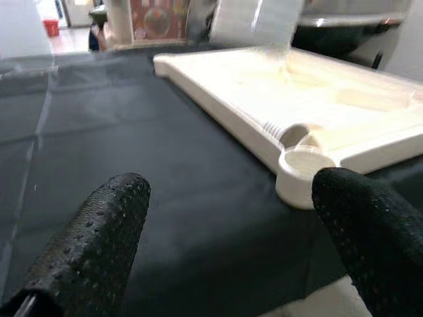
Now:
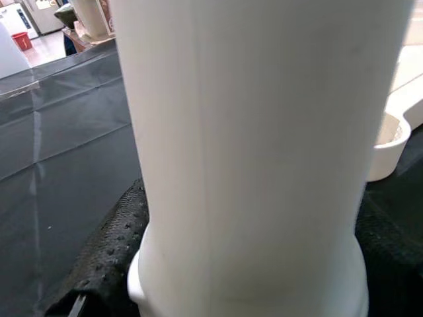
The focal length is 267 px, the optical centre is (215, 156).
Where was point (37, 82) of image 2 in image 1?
[56, 67]
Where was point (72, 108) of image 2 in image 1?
[81, 97]
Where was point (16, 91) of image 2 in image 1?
[35, 70]
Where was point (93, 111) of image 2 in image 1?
[99, 104]
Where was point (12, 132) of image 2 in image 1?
[22, 104]
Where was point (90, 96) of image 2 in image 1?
[100, 91]
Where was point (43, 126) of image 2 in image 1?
[52, 106]
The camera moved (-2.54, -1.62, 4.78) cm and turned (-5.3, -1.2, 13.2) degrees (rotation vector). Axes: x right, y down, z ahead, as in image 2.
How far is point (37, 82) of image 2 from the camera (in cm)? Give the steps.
Same point in image 1: (56, 67)
Lens distortion: small
With the camera's turn undone = (56, 67) rotated by (5.3, 1.2, -13.2) degrees = (40, 80)
Parallax in x = 40 - 37 = 3 px, too small to triangulate
Estimated depth: about 58.8 cm
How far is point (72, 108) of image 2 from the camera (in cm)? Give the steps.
Same point in image 1: (81, 97)
Lens distortion: small
With the camera's turn undone = (81, 97) rotated by (5.3, 1.2, -13.2) degrees = (73, 104)
Parallax in y = 104 - 108 = -4 px, too small to triangulate
Estimated depth: about 46.1 cm
